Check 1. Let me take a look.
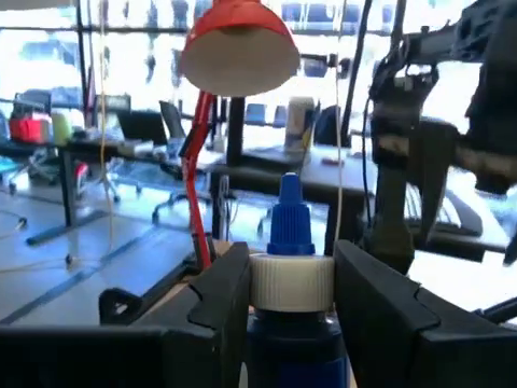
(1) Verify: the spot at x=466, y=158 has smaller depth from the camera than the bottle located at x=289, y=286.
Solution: no
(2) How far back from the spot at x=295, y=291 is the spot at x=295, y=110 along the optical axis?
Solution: ~1230 millimeters
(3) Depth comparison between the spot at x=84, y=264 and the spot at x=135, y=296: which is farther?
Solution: the spot at x=84, y=264
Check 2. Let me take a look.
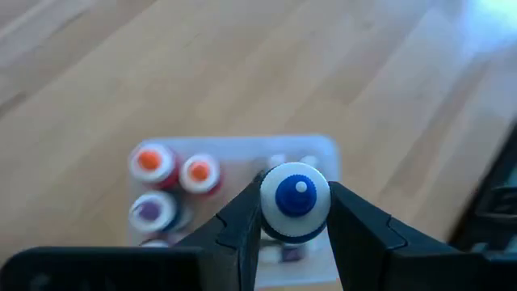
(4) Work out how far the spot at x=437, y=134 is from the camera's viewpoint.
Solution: ~351 millimeters
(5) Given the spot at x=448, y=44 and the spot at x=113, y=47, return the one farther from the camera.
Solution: the spot at x=448, y=44
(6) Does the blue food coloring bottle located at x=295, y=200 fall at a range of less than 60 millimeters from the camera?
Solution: no
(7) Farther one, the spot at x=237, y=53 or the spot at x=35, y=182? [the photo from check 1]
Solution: the spot at x=35, y=182
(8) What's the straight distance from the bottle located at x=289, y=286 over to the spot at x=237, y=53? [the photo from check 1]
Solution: ~311 millimeters
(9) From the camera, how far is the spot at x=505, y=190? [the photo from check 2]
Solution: ~297 millimeters
